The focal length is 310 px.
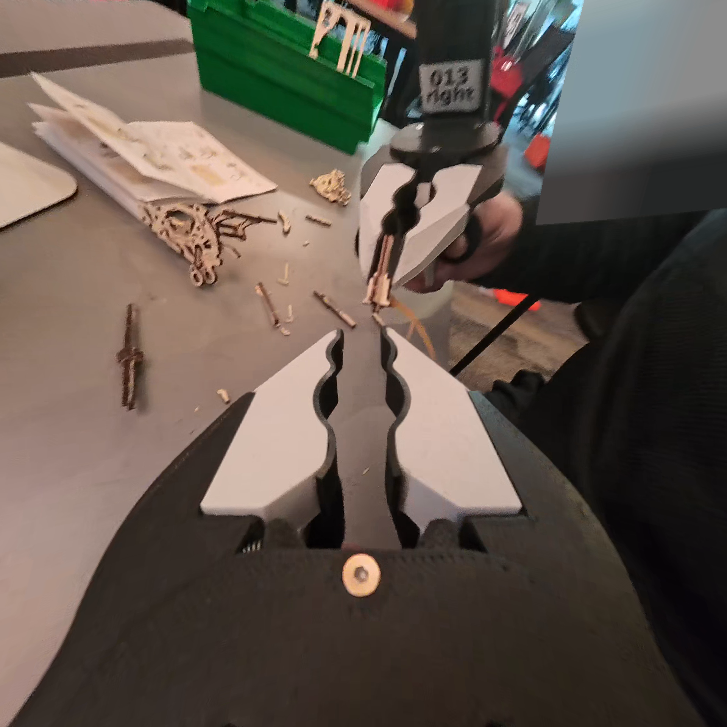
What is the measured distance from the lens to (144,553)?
56 millimetres

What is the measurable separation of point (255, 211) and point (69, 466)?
307 millimetres

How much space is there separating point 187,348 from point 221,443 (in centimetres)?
18.9

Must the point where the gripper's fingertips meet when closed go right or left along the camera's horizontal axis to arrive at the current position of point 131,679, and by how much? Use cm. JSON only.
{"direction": "left", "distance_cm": 3.0}

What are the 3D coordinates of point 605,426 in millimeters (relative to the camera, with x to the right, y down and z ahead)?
(173, 45, 218)

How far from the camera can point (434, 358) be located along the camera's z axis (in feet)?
1.052

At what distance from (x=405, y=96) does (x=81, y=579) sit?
9.770ft

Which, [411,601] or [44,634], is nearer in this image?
[411,601]

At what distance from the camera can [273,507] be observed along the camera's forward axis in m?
0.063

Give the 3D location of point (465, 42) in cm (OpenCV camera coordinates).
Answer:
(6.0, -18.8, 17.9)

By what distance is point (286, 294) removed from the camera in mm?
301

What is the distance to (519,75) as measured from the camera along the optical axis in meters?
1.979

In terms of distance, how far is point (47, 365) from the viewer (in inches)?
7.70

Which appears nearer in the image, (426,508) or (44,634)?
(426,508)

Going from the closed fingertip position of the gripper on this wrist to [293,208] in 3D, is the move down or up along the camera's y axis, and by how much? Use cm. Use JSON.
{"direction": "up", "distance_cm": 18.3}

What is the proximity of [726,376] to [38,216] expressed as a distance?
1.623ft

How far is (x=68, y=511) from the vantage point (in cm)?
16.0

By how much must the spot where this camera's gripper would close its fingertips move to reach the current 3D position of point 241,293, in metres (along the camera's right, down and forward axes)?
(-0.114, -0.049, 0.131)

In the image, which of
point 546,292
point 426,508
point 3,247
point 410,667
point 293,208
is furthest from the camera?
point 293,208

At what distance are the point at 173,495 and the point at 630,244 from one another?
383 mm

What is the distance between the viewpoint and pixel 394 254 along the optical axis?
6.72 inches

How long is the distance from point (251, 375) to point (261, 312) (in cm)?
6.8

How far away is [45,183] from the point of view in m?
0.274

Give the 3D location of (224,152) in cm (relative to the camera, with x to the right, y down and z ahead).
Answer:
(-18.5, -28.1, 40.6)

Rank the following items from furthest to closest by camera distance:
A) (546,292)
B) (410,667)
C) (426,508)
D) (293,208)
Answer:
(293,208)
(546,292)
(426,508)
(410,667)

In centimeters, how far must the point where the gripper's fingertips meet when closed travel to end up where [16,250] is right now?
28.5

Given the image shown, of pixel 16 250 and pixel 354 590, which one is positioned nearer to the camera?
pixel 354 590
